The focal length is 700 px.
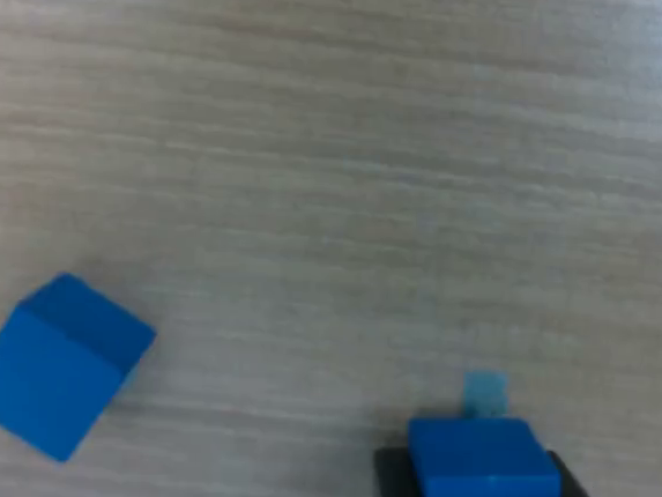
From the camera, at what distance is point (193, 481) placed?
0.174 metres

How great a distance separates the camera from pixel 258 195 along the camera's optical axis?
157mm

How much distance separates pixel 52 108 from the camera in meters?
0.153

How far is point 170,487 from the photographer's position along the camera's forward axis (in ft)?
0.574

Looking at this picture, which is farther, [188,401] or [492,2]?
[188,401]

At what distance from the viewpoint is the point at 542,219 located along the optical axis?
15.8cm

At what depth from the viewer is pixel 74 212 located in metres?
0.159

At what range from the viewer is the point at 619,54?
0.150 m

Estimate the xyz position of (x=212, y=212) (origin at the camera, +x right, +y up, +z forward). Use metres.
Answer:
(-0.027, 0.008, 0.158)

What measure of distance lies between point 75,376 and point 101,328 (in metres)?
0.012

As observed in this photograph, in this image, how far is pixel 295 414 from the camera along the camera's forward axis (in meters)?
0.170

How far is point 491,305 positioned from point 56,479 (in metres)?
0.114

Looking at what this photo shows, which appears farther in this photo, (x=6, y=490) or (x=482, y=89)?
(x=6, y=490)

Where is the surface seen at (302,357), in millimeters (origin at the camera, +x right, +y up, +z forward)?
(-7, -26, 167)

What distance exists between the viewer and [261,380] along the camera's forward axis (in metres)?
0.168

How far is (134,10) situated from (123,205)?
4.1cm

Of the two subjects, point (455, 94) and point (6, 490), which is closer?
point (455, 94)

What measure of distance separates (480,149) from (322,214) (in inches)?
1.47

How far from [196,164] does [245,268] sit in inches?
1.02

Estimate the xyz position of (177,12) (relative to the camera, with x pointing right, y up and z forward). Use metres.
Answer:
(-0.032, 0.049, 0.148)

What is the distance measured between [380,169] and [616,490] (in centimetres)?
9.8
